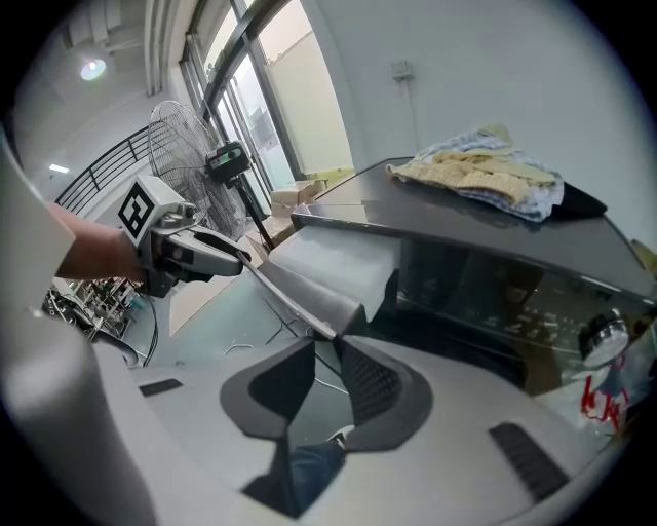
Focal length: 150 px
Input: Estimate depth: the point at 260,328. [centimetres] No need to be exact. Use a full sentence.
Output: From the lens, the point at 260,328 is about 112 centimetres away.
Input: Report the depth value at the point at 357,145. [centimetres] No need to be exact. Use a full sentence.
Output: The point at 357,145 lies at roughly 75 centimetres from the camera.
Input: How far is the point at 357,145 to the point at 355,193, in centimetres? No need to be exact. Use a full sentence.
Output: Measured point to point, the point at 357,145 and the point at 355,193 are 73 centimetres apart.
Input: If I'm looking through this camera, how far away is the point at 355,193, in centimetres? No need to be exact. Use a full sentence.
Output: In this image, the depth of the point at 355,193 is roughly 26 centimetres.
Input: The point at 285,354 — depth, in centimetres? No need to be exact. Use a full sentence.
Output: The point at 285,354 sits 8 centimetres from the camera.
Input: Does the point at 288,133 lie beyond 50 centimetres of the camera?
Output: yes
